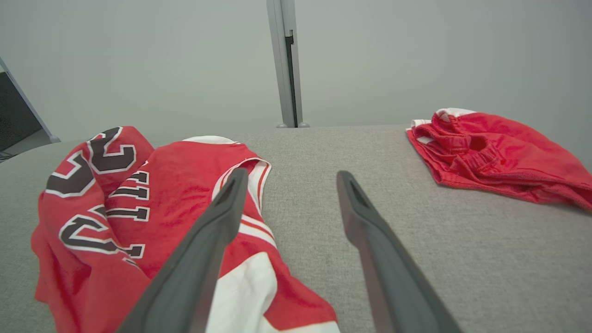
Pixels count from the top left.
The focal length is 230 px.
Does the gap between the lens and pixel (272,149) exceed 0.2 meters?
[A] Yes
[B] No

A

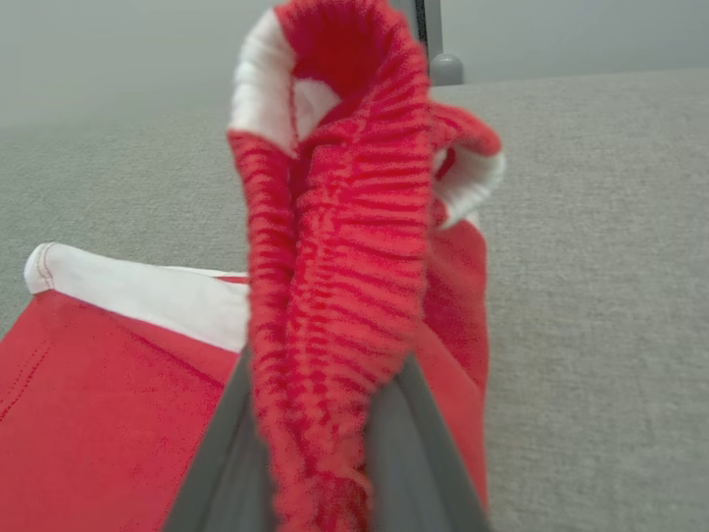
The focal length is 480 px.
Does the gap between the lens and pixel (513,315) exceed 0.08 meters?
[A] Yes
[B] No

A

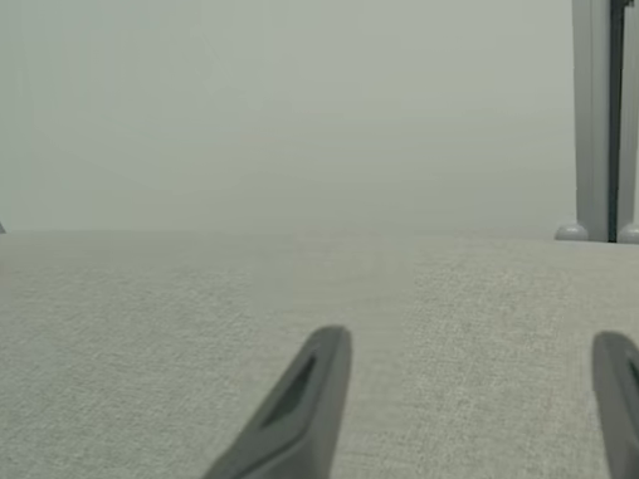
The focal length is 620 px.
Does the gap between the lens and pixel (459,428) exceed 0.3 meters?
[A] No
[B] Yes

A

